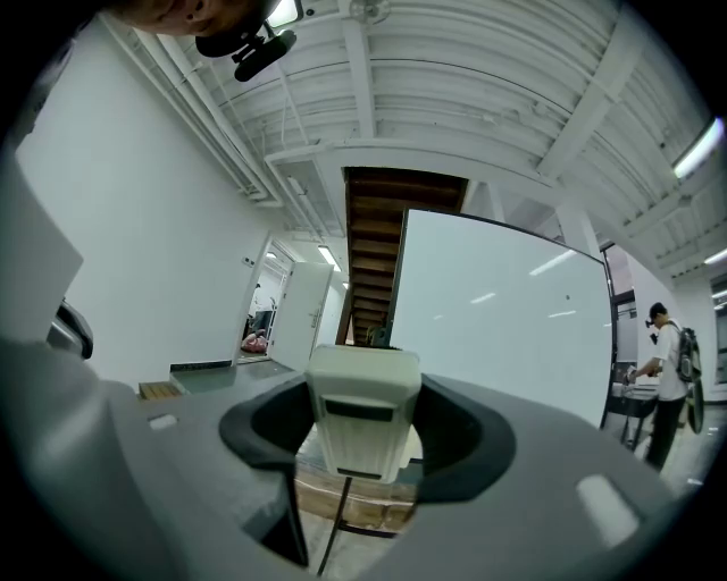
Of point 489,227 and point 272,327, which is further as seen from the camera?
point 272,327

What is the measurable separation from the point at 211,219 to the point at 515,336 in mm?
2579

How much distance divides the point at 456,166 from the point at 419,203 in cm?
60.4

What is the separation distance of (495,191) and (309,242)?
290.5cm

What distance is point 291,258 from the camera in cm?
319.4

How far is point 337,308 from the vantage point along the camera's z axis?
4.344 m

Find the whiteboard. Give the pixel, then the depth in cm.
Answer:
[500,317], 47.8 cm

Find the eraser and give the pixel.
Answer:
(361,415)

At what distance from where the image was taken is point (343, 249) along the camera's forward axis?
10.892ft

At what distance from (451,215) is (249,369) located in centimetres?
291.7

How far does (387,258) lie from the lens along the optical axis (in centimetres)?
233.3

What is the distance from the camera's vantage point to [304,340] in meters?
2.853

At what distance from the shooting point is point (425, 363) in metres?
0.474

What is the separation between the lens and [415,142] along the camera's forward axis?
1086mm

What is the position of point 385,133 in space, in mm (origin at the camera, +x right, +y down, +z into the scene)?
(177, -1386, 1185)

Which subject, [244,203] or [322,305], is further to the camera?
[322,305]

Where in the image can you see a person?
(666, 380)

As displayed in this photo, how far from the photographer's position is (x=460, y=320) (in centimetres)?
49.3

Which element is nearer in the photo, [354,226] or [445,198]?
[445,198]

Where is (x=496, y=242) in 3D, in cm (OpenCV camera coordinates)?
(50.1, -18.7, 54.9)
